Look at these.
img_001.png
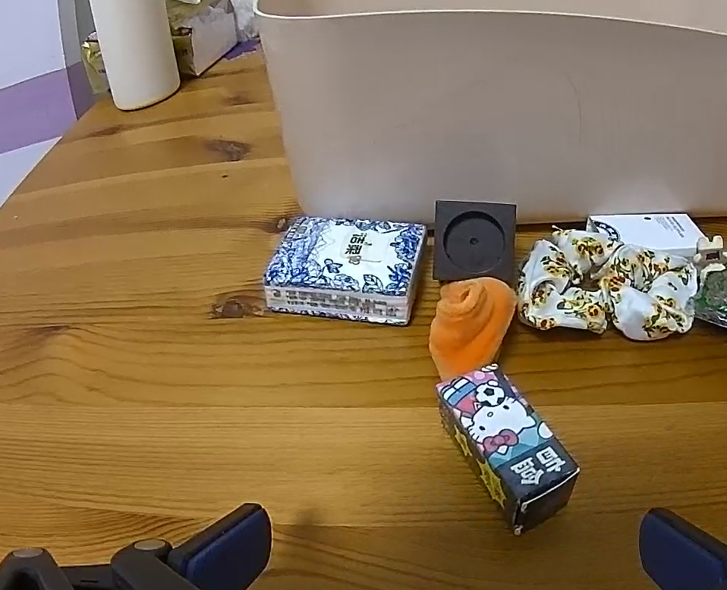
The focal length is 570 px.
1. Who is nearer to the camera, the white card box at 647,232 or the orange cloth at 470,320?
the orange cloth
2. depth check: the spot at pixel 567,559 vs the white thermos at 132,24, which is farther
the white thermos at 132,24
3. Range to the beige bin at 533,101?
21.4 cm
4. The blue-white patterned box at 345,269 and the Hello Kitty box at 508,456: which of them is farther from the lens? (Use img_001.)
the blue-white patterned box
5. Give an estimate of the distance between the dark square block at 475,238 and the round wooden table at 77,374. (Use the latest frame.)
18.4 cm
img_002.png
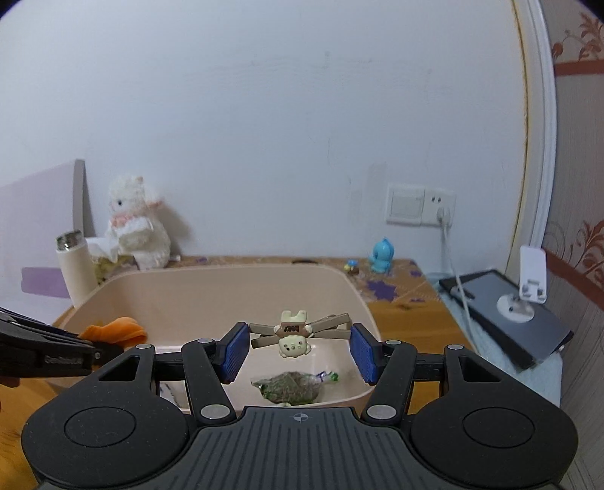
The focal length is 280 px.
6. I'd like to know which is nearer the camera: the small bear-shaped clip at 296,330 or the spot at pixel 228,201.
the small bear-shaped clip at 296,330
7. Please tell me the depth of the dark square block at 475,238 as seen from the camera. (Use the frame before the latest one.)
22.2 cm
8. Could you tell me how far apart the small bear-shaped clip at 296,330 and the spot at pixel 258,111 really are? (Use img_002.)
52.0 cm
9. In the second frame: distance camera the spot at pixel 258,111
51.6 cm
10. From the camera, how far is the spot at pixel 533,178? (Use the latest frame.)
51.8 cm
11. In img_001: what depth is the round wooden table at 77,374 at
23.3 cm
